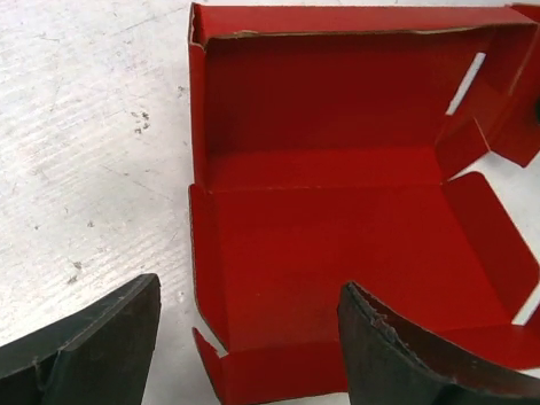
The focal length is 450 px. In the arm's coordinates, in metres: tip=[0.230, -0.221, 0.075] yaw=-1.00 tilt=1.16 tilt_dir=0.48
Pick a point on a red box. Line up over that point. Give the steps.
Red box: pixel (331, 150)
Where the gripper would land: (228, 305)
Error right in the picture ≈ 0.049 m
Error up in the picture ≈ 0.076 m
Picture right, in the arm's axes = (cos(yaw), sin(yaw)) = (cos(-1.00), sin(-1.00)) = (0.540, -0.841)
Picture up, in the arm's axes = (-sin(yaw), cos(yaw)) = (0.841, 0.540)
Move = error right × picture right + error up × picture up = 0.049 × (0.540, -0.841) + 0.076 × (0.841, 0.540) = (0.090, 0.000) m
Target = tip + move = (0.230, -0.221) + (0.090, 0.000) = (0.320, -0.221) m
Length of the move = √(0.090² + 0.000²) = 0.090 m
Already lined up (within 0.02 m)? 0.090 ≥ 0.02, so no
